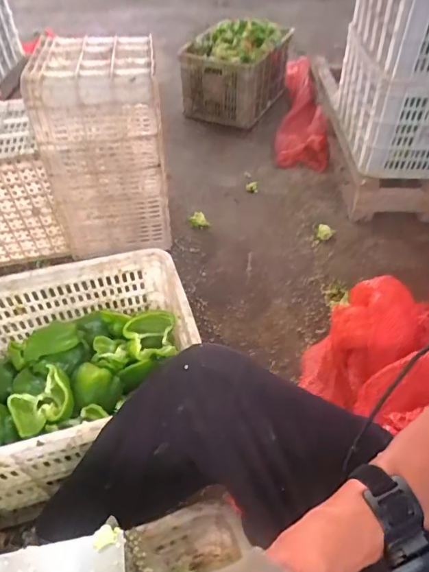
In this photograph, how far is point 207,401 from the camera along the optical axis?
47.1cm

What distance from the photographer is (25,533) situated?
26.55 inches

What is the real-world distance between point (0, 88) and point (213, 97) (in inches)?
38.35

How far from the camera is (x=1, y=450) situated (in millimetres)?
575

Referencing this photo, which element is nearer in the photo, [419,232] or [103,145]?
[103,145]

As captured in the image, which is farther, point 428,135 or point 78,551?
point 428,135

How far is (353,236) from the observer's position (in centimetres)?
132.7

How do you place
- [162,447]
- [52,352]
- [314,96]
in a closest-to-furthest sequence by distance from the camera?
[162,447], [52,352], [314,96]

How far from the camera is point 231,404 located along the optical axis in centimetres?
46.2

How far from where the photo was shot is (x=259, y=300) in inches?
45.13

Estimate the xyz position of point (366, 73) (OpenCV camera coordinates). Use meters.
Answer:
(0.474, -0.663, 1.324)

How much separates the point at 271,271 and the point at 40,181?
661 mm

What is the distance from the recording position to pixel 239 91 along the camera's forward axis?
6.746 ft

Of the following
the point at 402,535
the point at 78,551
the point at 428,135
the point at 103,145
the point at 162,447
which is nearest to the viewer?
the point at 402,535

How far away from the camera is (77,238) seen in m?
1.193

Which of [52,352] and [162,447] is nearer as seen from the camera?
[162,447]

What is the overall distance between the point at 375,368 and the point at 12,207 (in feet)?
3.202

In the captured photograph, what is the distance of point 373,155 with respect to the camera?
4.088 ft

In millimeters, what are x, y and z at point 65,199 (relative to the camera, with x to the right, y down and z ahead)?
(-390, -227, 1108)

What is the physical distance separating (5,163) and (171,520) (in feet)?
2.997

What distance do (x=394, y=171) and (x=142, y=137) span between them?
2.535ft

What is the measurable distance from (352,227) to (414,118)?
13.69 inches

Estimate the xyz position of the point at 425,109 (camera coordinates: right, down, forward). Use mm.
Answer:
(583, -486, 1168)
